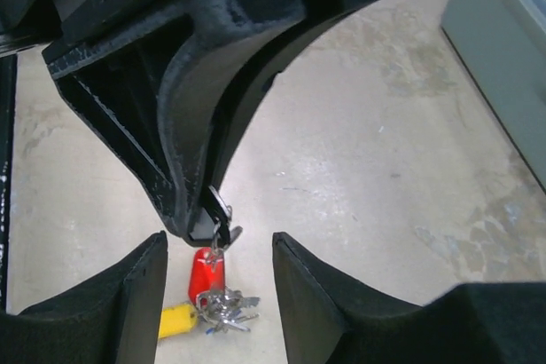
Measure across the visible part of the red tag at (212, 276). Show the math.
Physical size ≈ 2.8 cm
Opposite edges: (191, 276), (224, 276)
Size in the image = 224 - 191 = 33 px
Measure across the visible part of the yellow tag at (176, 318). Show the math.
Physical size ≈ 2.2 cm
Opposite edges: (173, 306), (180, 334)
Size in the image = √((180 - 173)² + (334 - 306)²) = 29 px
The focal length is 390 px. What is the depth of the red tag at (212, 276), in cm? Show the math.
Depth = focal length × physical size / size in the image = 390 × 2.8 / 33 = 33.1 cm
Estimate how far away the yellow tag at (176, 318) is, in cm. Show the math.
Depth = focal length × physical size / size in the image = 390 × 2.2 / 29 = 29.6 cm
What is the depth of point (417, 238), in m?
0.345
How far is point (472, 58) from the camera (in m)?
0.415
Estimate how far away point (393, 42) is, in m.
0.455
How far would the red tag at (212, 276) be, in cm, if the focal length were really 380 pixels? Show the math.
Depth = focal length × physical size / size in the image = 380 × 2.8 / 33 = 32.2 cm
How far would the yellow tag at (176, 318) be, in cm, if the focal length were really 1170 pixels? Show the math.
Depth = focal length × physical size / size in the image = 1170 × 2.2 / 29 = 88.8 cm
